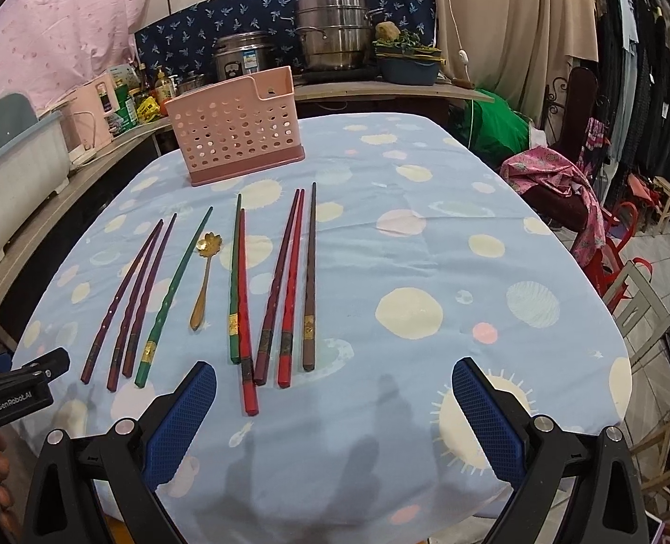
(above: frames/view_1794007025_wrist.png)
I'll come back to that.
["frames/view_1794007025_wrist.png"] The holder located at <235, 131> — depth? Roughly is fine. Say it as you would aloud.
Fourteen inches

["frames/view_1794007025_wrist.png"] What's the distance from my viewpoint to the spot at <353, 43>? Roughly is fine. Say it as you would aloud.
Thirty-one inches

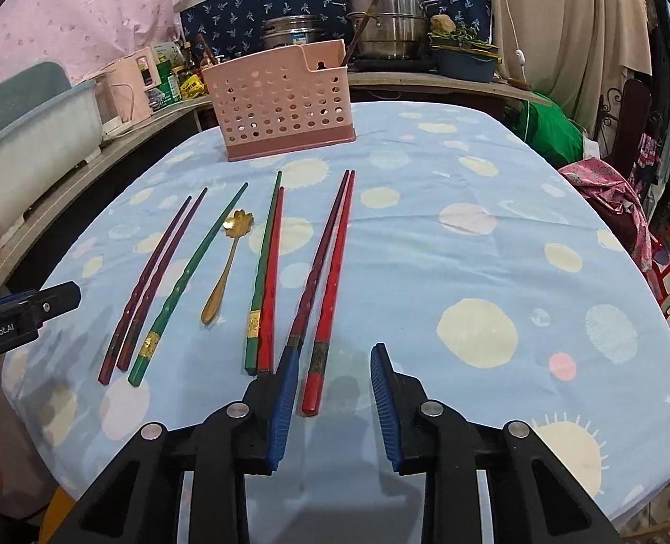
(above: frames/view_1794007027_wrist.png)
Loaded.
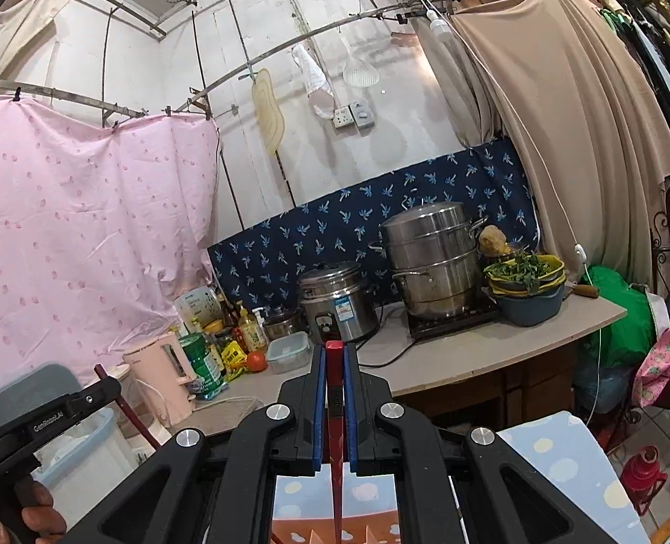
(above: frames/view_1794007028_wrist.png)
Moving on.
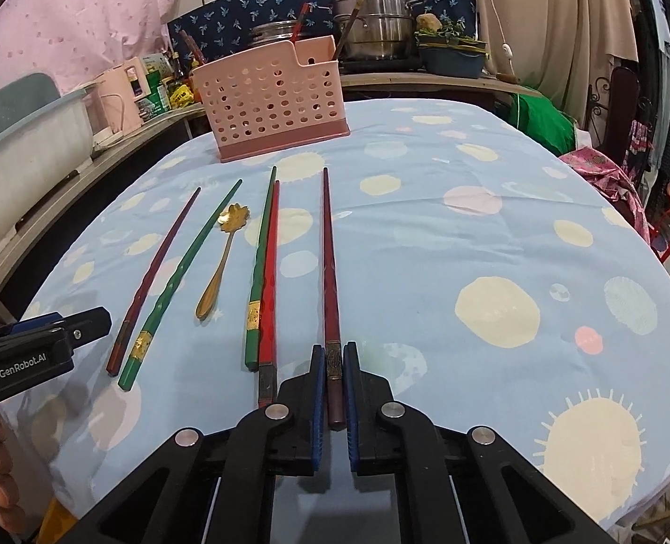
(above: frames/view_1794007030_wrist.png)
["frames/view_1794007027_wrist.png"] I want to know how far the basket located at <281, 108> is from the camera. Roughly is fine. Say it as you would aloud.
Thirteen inches

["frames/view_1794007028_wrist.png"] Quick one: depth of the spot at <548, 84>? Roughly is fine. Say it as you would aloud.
Twenty-eight inches

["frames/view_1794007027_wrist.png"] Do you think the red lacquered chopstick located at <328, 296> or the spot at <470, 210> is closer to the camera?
The red lacquered chopstick located at <328, 296>

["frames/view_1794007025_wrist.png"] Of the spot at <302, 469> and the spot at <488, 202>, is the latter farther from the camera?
Yes

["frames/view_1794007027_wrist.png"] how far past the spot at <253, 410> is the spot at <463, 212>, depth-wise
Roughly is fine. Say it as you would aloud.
Six inches

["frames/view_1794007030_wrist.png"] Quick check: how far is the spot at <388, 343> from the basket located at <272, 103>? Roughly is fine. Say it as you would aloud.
Thirteen inches

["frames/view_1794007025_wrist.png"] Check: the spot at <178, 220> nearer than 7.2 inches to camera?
No

